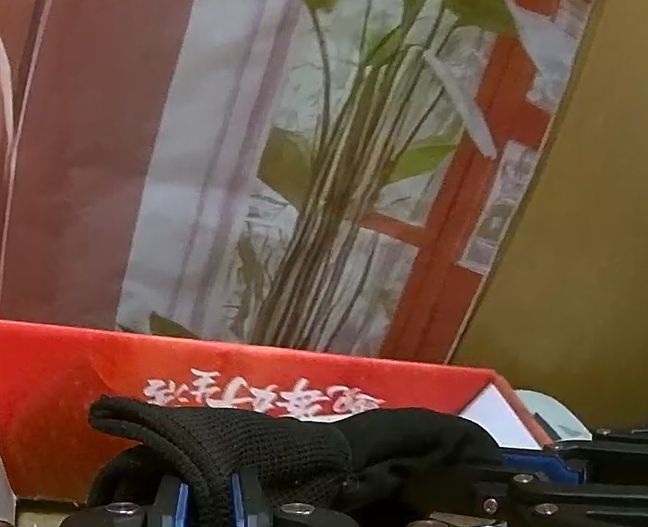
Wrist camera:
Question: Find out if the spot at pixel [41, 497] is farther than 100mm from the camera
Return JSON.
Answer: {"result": true}

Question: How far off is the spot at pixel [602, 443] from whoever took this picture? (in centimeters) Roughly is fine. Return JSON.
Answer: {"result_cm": 20}

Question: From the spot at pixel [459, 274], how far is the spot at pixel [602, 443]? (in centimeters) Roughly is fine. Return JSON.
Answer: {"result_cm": 45}

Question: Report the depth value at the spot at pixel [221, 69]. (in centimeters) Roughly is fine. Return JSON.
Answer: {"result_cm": 45}

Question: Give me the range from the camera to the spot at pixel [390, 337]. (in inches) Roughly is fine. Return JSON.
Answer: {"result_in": 25}

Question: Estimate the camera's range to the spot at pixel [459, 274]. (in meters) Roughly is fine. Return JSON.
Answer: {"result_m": 0.64}

